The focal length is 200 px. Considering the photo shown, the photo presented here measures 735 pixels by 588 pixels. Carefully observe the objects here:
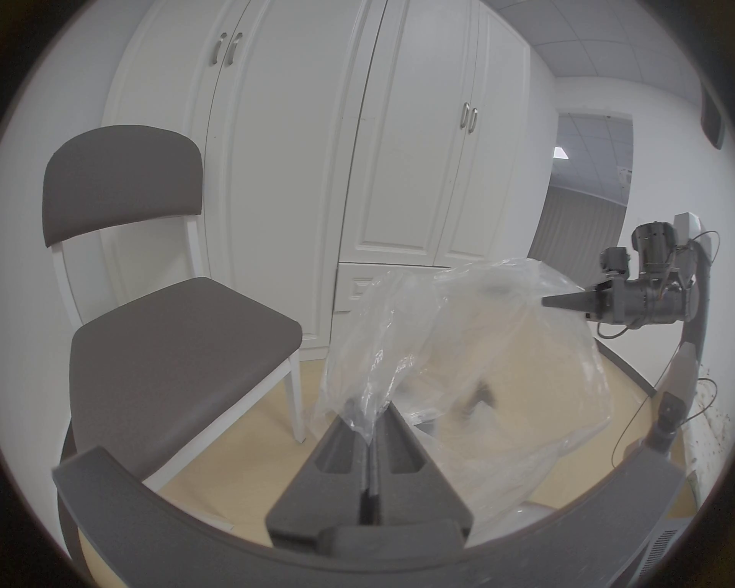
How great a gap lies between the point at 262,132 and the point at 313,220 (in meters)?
0.281

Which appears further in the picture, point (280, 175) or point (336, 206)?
point (336, 206)

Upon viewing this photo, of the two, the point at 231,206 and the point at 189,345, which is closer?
the point at 189,345

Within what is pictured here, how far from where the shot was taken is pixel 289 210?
1.666ft

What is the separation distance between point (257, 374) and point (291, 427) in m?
0.444

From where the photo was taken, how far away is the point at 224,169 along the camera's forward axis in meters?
0.388

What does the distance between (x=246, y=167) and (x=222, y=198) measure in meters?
0.103

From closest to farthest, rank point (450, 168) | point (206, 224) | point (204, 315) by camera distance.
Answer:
point (204, 315) → point (206, 224) → point (450, 168)

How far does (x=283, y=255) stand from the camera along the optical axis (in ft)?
1.843

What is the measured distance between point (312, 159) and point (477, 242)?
76.8 cm

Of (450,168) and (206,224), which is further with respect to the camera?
(450,168)

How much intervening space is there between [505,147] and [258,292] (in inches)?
45.06

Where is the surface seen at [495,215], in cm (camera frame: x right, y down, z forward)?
(60.3, -37.1, 79.5)

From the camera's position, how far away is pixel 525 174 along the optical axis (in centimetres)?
142.6

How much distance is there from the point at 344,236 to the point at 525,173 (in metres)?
2.092

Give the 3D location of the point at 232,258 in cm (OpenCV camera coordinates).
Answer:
(-39.2, -10.5, 50.7)

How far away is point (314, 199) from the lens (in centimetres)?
51.9

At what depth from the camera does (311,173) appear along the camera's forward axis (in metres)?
0.481

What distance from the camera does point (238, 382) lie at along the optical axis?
0.208 m

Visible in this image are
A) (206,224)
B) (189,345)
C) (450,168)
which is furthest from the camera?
(450,168)

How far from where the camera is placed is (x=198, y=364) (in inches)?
8.11

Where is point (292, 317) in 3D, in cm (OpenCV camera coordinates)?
(-26.5, 8.2, 67.4)

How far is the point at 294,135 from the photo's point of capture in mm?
414
